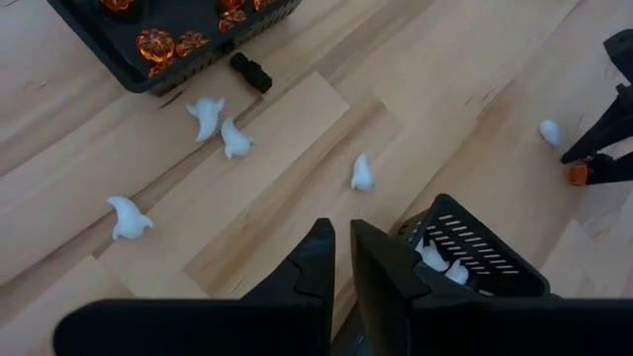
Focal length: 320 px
### With a dark bar growing down from the image's top, would the white ghost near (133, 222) stay uncovered longer than the orange rounded decoration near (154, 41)?
yes

### To push the orange rounded decoration off the farther of the photo's left and right edges, which side of it do I poke, right or left?
left

### Which side of the frame should the arm head for if it wants to avoid the white ghost: right or left?
right

### If the photo were rotated a quarter turn clockwise, would the white ghost end up nearer the bottom or top?
top

